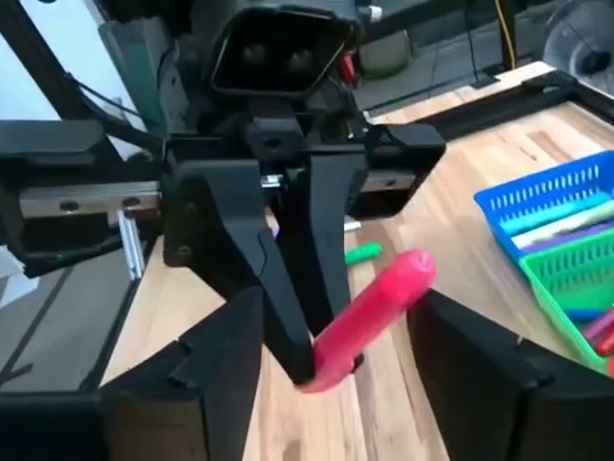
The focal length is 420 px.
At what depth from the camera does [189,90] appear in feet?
0.549

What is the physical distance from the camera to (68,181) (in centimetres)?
14.0

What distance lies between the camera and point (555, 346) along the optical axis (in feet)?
1.177

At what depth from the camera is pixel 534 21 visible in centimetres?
300.0

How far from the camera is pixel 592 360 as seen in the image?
0.946 ft

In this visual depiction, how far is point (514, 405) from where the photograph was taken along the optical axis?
6.2 centimetres

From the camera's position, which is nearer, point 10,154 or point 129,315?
point 10,154

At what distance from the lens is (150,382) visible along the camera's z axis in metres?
0.060

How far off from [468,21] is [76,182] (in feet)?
12.380

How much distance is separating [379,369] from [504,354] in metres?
0.350

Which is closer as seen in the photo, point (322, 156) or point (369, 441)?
point (322, 156)

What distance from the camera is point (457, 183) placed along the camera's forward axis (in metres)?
0.582

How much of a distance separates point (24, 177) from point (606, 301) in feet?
1.429

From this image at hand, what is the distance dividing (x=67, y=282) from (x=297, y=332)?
2735mm

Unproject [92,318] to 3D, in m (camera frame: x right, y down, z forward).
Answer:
(-1.083, 0.443, 2.077)

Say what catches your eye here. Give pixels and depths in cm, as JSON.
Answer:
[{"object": "marker", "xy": [376, 318], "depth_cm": 10.0}]

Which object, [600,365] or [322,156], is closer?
[322,156]

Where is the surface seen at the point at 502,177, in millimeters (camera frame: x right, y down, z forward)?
(262, -71, 560)
